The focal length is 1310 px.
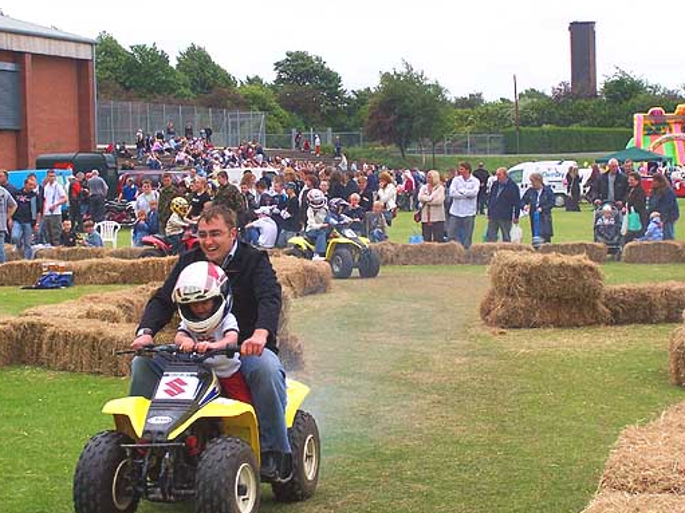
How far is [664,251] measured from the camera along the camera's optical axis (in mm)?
23645

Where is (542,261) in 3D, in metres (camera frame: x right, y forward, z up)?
(2.34, 15.38, -0.06)

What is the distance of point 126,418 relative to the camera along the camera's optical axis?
697 cm

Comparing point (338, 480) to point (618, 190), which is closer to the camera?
point (338, 480)

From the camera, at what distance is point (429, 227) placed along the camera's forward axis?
2630 centimetres

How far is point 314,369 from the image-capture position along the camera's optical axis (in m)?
12.4

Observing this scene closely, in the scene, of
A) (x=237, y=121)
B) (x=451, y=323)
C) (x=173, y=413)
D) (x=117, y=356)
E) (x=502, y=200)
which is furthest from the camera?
(x=237, y=121)

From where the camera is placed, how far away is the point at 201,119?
71930mm

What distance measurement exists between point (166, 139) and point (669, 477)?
6063 centimetres

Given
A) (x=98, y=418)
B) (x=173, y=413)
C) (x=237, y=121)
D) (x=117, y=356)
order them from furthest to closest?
(x=237, y=121) > (x=117, y=356) > (x=98, y=418) > (x=173, y=413)

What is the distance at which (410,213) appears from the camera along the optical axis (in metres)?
45.6

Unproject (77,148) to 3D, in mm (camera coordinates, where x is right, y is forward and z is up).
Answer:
(-12720, 63035, 5203)

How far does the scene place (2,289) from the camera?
20603mm

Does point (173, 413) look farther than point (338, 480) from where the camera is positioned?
No

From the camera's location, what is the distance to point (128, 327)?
1257 centimetres

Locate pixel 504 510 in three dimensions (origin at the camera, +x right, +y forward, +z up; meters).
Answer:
(0.89, 7.20, -1.40)

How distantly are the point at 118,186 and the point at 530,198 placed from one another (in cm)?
2144

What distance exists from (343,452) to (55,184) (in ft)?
59.6

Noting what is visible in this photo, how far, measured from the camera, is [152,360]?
7269 millimetres

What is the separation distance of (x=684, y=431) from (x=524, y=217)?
1286 inches

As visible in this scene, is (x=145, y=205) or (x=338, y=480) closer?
(x=338, y=480)

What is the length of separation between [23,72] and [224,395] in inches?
2100

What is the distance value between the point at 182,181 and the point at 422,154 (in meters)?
57.6
